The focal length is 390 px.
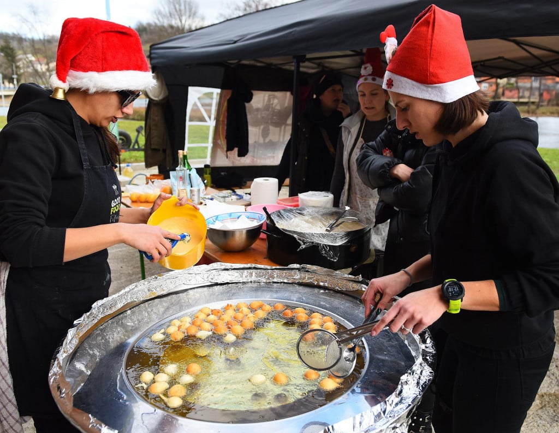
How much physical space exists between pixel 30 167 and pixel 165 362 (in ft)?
2.70

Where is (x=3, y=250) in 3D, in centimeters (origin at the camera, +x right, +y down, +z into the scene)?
(-94, 11, 132)

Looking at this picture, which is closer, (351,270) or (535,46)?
(351,270)

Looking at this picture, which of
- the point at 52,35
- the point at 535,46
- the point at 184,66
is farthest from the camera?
the point at 52,35

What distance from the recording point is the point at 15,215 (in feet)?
4.21

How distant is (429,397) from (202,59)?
5.39 metres

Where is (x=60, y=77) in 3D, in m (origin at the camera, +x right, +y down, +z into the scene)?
(-0.82, -0.52, 1.45)

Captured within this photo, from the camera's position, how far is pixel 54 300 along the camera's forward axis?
154 cm

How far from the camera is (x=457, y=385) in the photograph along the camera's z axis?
1490 mm

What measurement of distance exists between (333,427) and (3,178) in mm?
1292

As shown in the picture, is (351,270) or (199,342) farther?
(351,270)

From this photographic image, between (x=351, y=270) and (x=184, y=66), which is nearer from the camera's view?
(x=351, y=270)

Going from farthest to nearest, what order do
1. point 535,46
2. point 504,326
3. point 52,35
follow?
point 52,35, point 535,46, point 504,326

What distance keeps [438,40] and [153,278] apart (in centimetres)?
156

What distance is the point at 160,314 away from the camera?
1.71m

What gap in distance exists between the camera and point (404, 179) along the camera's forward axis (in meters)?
2.53

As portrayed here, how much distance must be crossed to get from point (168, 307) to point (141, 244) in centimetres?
44

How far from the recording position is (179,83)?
7.68 meters

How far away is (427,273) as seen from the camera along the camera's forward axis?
1.69 m

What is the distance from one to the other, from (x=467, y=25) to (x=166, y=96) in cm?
615

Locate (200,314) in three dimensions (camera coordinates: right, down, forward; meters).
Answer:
(-0.35, 0.42, 1.69)

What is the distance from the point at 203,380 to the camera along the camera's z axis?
1.31 metres

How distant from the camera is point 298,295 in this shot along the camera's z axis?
1892mm
